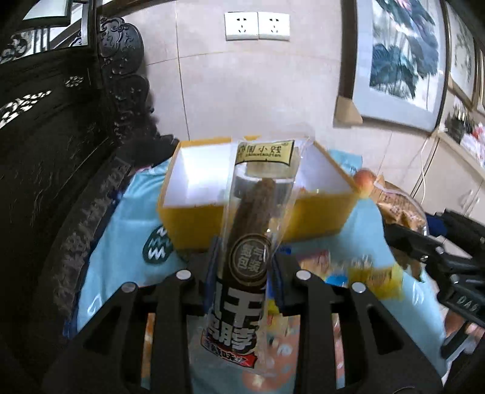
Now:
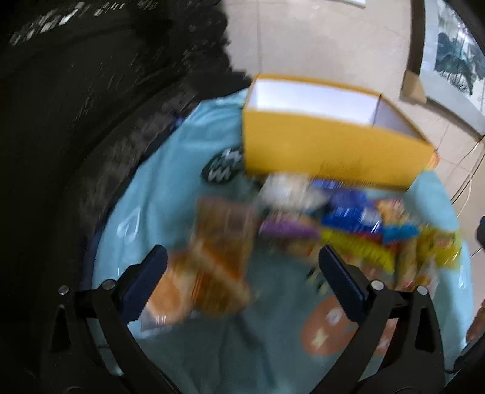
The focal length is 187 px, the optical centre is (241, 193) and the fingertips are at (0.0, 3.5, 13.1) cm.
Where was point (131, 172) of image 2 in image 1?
[86, 261]
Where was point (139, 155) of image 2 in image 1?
[88, 244]
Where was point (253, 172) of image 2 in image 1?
[183, 251]
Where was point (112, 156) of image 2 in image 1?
[68, 250]
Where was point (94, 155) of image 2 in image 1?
[52, 252]
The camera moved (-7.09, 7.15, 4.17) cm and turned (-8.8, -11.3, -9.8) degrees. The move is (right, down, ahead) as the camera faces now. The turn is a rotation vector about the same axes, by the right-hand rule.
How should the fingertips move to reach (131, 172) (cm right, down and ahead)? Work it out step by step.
Same point in image 1: (86, 261)
Lens distortion: too large to triangulate
Estimated depth: about 26.1 cm
Right of the camera: about -17.7 cm
Down from the camera: about -3.3 cm
Offset = (right, down, depth) - fingertips = (-17.7, -3.3, 26.1) - (0.0, 3.5, 13.1) = (-17.7, -6.8, 13.0) cm
Between the fingers? no
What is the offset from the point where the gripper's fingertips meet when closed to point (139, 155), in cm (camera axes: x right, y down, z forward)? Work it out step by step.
Same point in image 1: (88, 244)
Lens distortion: too large to triangulate
Estimated depth: about 27.7 cm
Right of the camera: about -17.3 cm
Down from the camera: about -6.4 cm
Offset = (right, down, depth) - fingertips = (-17.3, -6.4, 27.7) - (0.0, 3.5, 13.1) = (-17.3, -9.9, 14.6) cm
Between the fingers? no
